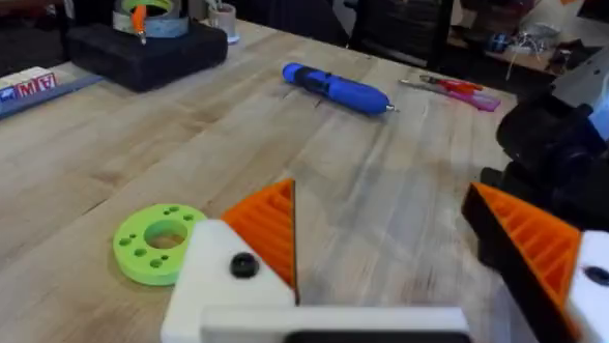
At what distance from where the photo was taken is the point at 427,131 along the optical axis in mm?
648

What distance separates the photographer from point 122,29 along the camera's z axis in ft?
2.075

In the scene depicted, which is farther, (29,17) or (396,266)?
(29,17)

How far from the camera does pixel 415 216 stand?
0.457m

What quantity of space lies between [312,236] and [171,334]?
0.308m

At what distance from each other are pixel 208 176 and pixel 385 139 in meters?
0.291

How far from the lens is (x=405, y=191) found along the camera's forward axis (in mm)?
495

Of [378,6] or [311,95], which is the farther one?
[378,6]

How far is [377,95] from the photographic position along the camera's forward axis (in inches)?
25.32

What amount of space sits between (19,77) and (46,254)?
0.334 meters

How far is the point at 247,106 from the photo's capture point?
0.620 m

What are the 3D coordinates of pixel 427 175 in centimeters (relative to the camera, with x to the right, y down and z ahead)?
(17.2, 0.6, 53.4)

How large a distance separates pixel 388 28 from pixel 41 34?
266.4 cm

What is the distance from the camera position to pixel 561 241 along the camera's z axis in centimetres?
12.6

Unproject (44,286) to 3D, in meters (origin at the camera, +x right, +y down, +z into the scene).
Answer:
(-0.215, 0.095, 0.303)

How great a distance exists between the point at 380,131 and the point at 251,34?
491mm

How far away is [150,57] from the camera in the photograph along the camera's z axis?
583 millimetres

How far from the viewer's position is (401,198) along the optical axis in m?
0.481

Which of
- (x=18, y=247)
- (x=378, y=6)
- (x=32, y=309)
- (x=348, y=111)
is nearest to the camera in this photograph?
(x=32, y=309)

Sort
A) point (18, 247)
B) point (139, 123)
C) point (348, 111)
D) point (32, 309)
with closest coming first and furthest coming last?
1. point (32, 309)
2. point (18, 247)
3. point (139, 123)
4. point (348, 111)

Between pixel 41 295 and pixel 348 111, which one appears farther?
pixel 348 111

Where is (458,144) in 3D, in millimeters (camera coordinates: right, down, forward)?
(251, -44, 626)

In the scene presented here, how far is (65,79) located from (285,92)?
0.362 m
